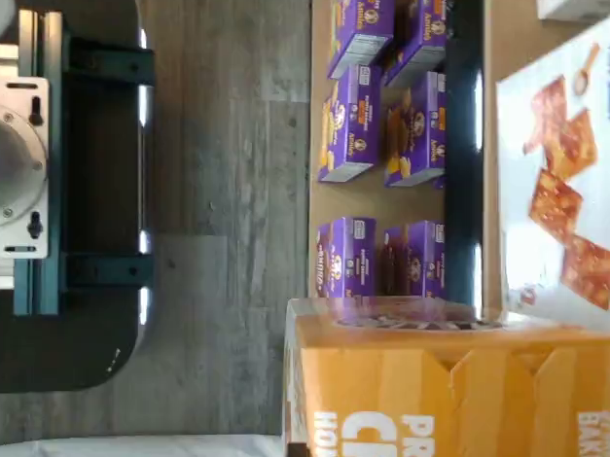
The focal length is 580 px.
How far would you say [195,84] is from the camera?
3.479 feet

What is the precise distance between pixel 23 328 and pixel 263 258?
1.501ft

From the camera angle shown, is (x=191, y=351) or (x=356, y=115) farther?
(x=191, y=351)

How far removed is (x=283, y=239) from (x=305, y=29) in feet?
1.290

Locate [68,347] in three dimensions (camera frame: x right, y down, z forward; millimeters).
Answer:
(-270, 136, 678)

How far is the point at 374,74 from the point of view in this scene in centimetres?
82.7

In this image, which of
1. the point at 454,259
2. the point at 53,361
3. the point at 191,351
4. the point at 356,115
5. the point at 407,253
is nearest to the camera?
the point at 454,259

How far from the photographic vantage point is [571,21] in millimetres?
364

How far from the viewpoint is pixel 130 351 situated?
0.692 meters

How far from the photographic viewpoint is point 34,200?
616mm

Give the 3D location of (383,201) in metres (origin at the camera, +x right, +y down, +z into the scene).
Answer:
(0.138, -0.047, 1.023)

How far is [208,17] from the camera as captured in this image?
1.074 m

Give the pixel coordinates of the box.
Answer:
(451, 382)

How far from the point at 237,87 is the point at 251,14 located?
14.0 cm

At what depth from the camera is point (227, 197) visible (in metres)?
1.054

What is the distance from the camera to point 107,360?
0.684 metres

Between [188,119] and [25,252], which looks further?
[188,119]

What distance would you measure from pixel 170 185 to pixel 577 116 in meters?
0.844
